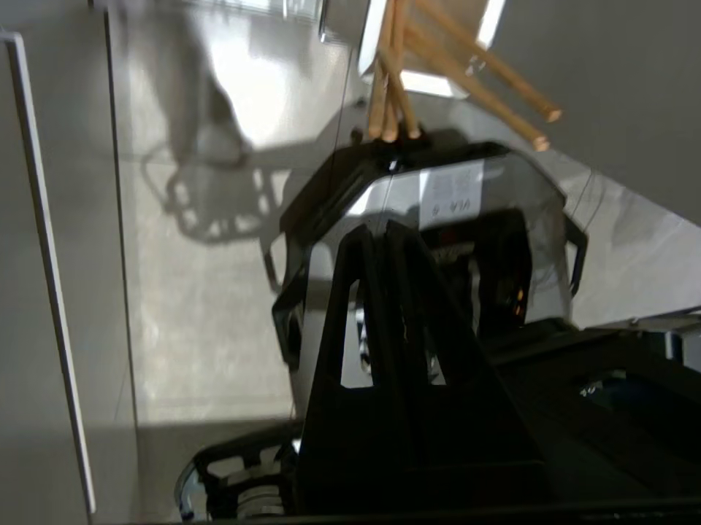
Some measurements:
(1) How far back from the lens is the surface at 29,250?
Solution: About 380 mm
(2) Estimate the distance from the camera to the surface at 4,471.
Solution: About 337 mm
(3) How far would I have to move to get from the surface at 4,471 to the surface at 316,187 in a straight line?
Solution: About 684 mm
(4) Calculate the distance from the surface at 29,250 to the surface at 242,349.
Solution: About 698 mm
